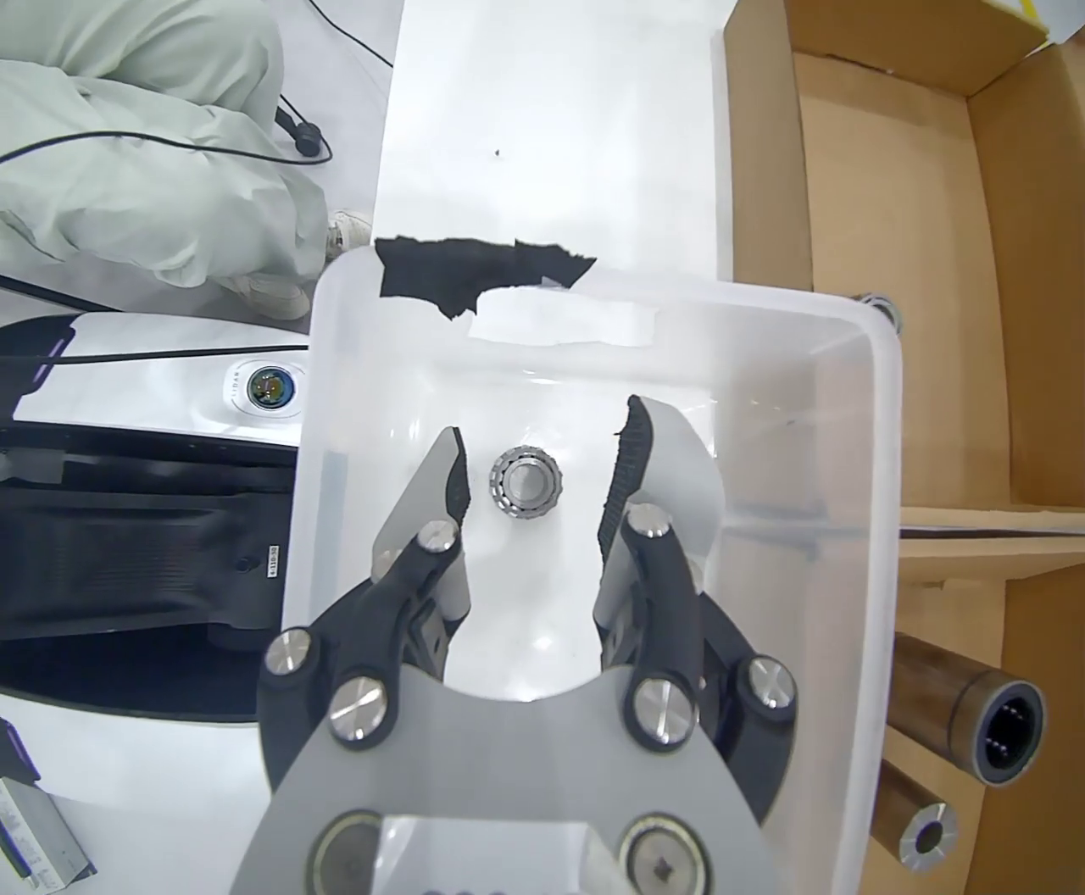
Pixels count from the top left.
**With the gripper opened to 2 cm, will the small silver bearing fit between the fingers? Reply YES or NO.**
NO

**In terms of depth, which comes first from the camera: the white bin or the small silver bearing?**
the white bin

